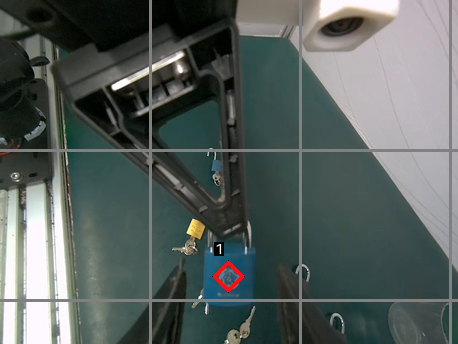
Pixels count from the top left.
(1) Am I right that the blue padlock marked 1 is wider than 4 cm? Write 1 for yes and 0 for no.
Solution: 0
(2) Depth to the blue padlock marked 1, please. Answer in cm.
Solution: 8.9
